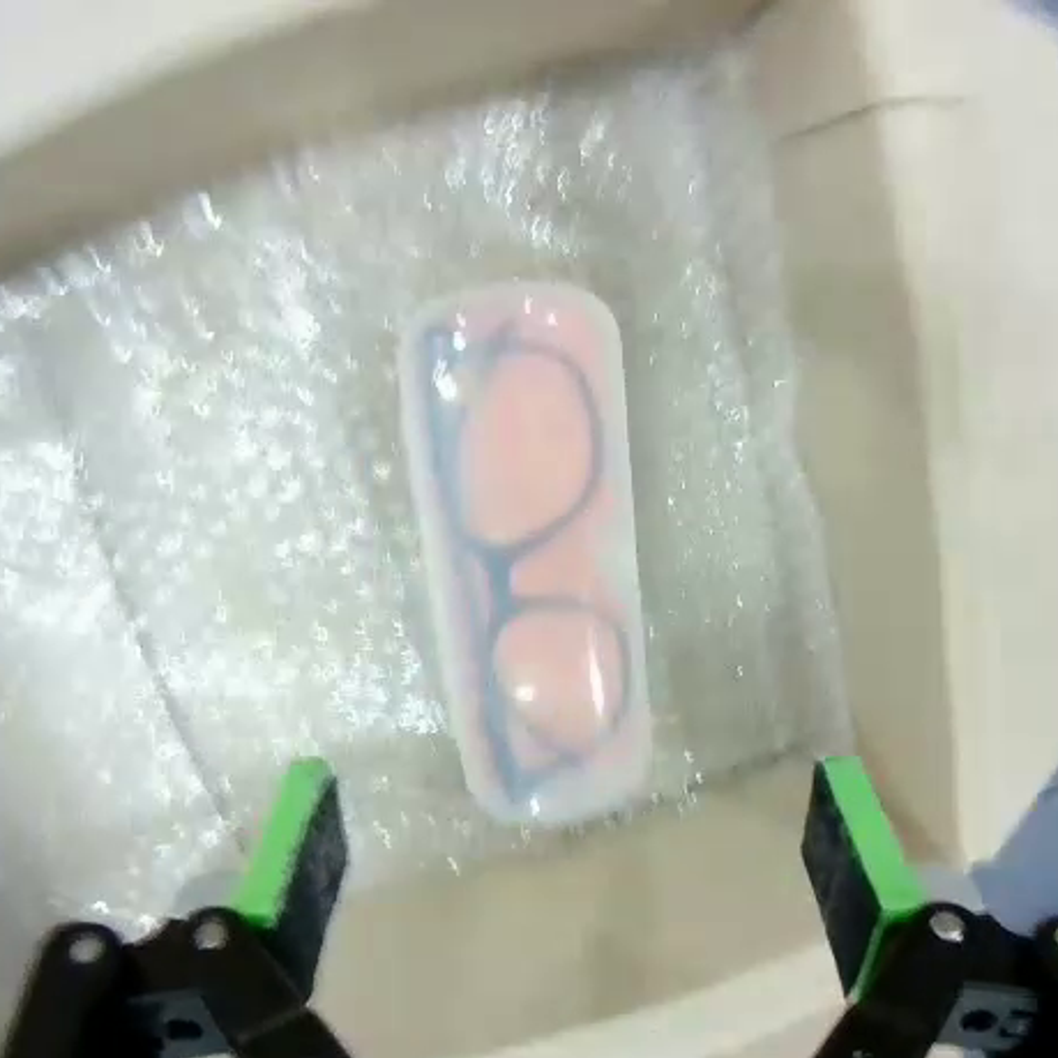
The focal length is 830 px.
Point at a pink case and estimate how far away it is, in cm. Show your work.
Location: (529, 579)
Edges: (430, 562), (635, 546)
Size in pixels = √((635 − 430)² + (562 − 546)²) = 206 px
Physical size ≈ 5.8 cm
Depth = focal length × physical size / size in pixels = 830 × 5.8 / 206 = 23.4 cm
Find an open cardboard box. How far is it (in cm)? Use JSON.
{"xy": [953, 462], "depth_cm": 18.3}
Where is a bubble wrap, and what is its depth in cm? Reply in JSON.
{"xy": [127, 531], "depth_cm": 22.1}
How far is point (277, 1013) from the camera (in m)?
0.075
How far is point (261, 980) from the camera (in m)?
0.080
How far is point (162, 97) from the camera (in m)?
0.132
